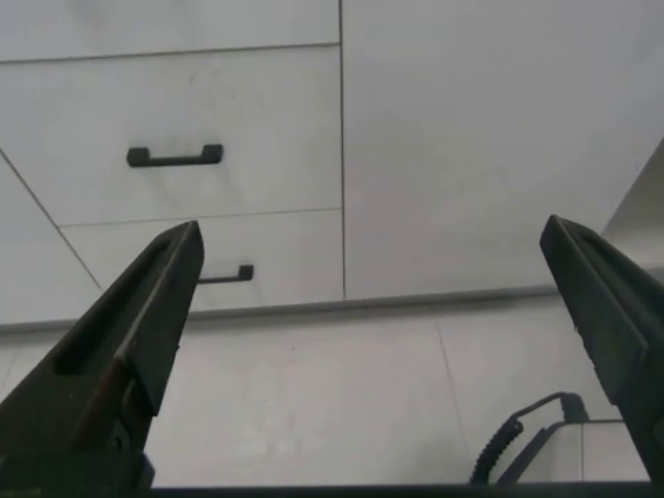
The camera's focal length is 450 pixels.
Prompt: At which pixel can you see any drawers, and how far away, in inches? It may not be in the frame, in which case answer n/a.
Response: (177, 155), 20.5 inches

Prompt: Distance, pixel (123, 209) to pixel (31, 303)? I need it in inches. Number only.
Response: 11.4

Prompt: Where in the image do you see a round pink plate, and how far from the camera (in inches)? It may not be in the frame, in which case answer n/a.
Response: n/a

